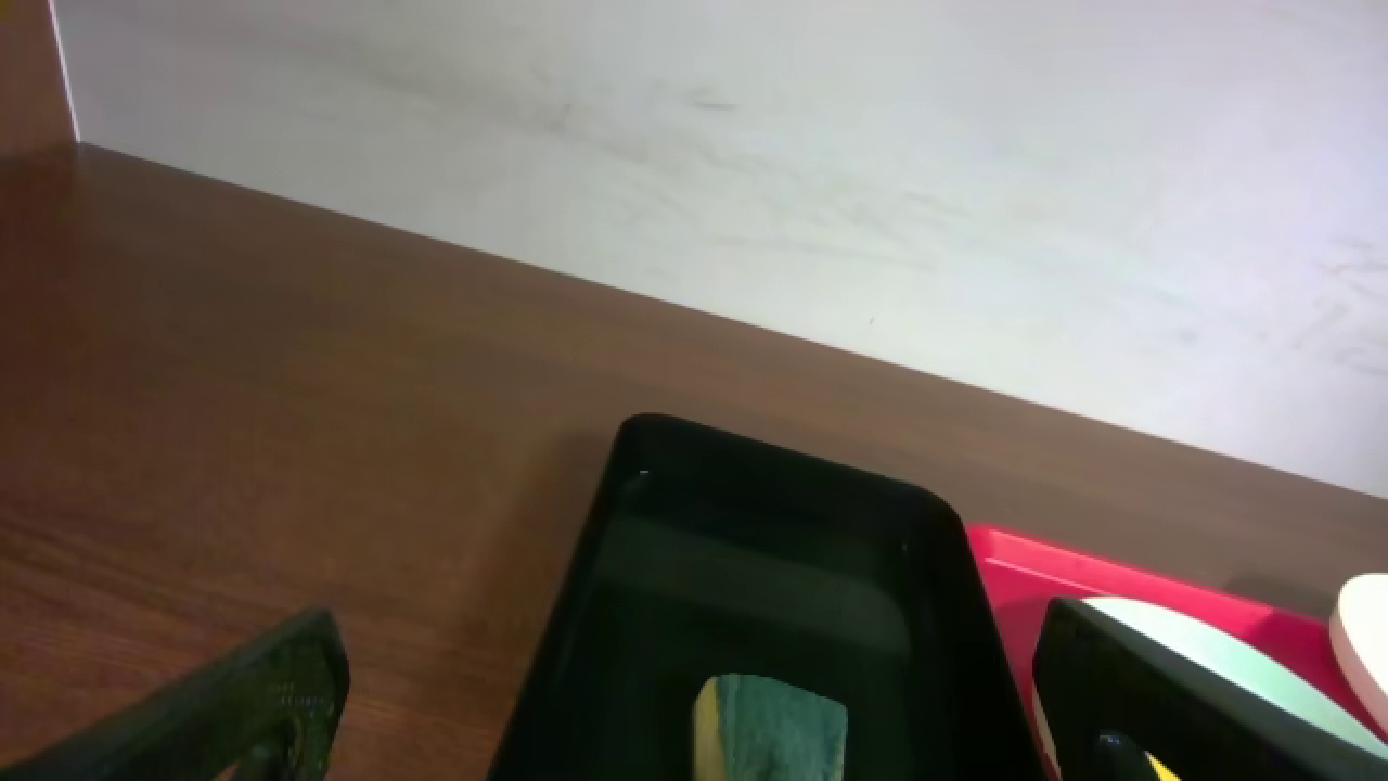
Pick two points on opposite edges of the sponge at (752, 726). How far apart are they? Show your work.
True size: about 5.6 cm
Endpoints: (695, 726), (846, 726)
Apparent size = 846 - 695 = 151 px
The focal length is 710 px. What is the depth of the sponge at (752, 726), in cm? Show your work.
Distance from the camera = focal length * true size / apparent size = 710 * 5.6 / 151 = 26.3 cm
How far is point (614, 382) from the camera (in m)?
0.483
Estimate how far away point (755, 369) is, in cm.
55.5
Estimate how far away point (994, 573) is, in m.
0.410
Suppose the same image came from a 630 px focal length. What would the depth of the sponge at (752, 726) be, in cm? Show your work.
Distance from the camera = focal length * true size / apparent size = 630 * 5.6 / 151 = 23.4 cm
